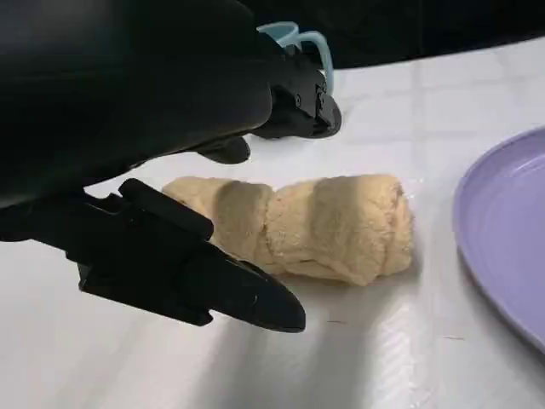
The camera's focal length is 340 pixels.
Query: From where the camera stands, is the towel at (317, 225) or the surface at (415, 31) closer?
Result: towel at (317, 225)
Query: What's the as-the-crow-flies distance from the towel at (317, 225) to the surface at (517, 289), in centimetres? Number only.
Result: 10.4
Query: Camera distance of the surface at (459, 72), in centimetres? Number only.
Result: 35.7
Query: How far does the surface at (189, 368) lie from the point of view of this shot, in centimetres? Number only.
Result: 19.5
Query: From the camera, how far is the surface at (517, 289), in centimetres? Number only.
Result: 16.6
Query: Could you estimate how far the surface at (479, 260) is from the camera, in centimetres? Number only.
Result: 17.6
